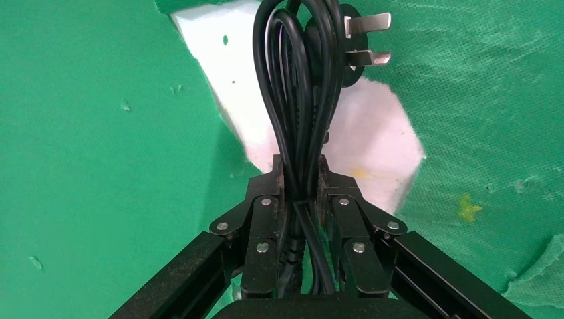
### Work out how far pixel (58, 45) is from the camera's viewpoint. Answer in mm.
192 mm

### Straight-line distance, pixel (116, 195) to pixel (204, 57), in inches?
4.9 in

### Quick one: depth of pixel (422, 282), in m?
0.093 m

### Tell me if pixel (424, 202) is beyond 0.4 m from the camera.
No

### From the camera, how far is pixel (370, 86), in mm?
143 mm

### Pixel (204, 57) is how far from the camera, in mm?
166 mm

